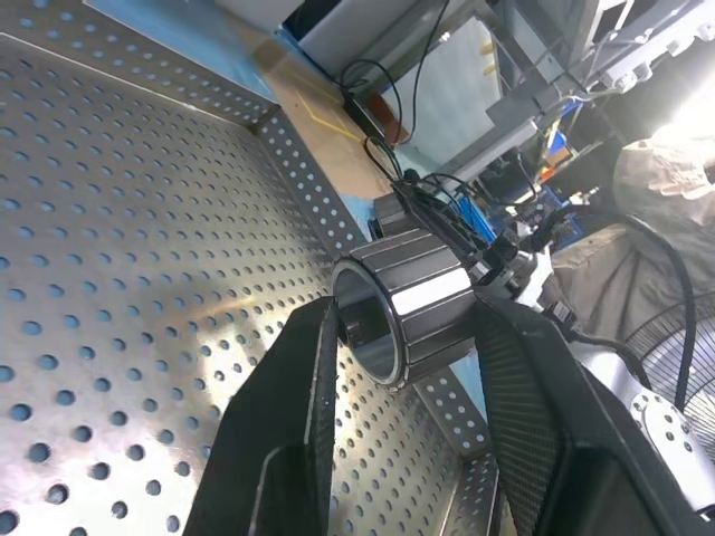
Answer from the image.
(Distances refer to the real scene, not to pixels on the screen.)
<question>How distant is point <287, 298> from point <316, 216>?</question>
<answer>about 13.1 cm</answer>
<question>Between point <604, 288> and point <148, 204>, which is further from where the shot was taken?</question>
<answer>point <604, 288></answer>
<question>Depth estimate for point <287, 298>, please.</question>
<answer>about 31.2 cm</answer>
<question>Which of point <13, 21> or point <316, 216> is the shorter distance from the camera?</question>
<answer>point <13, 21></answer>
<question>Distance from point <13, 21> to point <489, 513>?</question>
<answer>about 40.9 cm</answer>
<question>Estimate how far from the lens point <489, 513> is.</question>
<answer>about 29.2 cm</answer>
<question>Can you tell how far point <51, 134> is from the camera?</question>
<answer>about 21.6 cm</answer>
